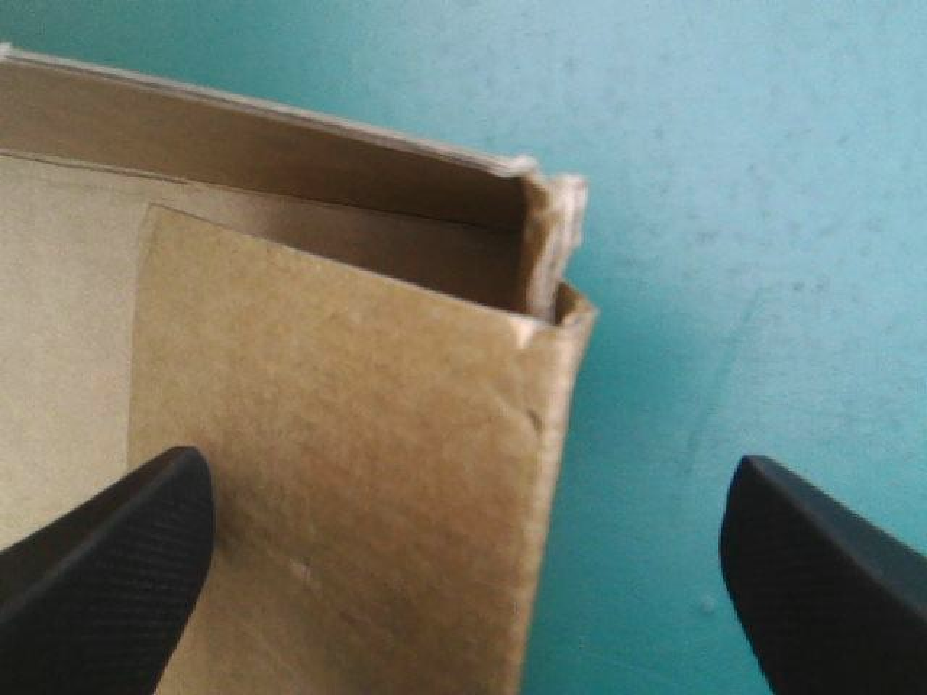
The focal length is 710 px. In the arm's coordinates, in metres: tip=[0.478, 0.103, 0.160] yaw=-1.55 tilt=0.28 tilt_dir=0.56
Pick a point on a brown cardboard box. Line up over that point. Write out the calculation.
Brown cardboard box: pixel (403, 442)
Going straight down, the gripper lands at: (505, 399)
Error right in the picture: about -0.007 m
Error up in the picture: about 0.017 m, ignoring height (the point only appears below the landing spot because of the viewpoint)
Picture right, in the arm's axes = (cos(yaw), sin(yaw)) = (cos(-1.55), sin(-1.55)) = (0.021, -1.000)
Picture up, in the arm's axes = (-sin(yaw), cos(yaw)) = (1.000, 0.021)
Move = error right * picture right + error up * picture up = -0.007 * (0.021, -1.000) + 0.017 * (1.000, 0.021) = (0.017, 0.007) m
Goal = tip + move = (0.478, 0.103) + (0.017, 0.007) = (0.495, 0.110) m
Length of the move = sqrt(0.017^2 + 0.007^2) = 0.018 m
Lined up before the move (within 0.02 m)? 0.018 < 0.02, so yes
